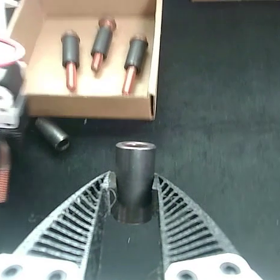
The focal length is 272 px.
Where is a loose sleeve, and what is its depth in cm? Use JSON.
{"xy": [56, 136], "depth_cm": 24.9}
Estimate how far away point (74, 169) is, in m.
0.255
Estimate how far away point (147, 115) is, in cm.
25.6
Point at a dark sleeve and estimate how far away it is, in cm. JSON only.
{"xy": [135, 162], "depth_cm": 12.0}
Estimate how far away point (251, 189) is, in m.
0.227
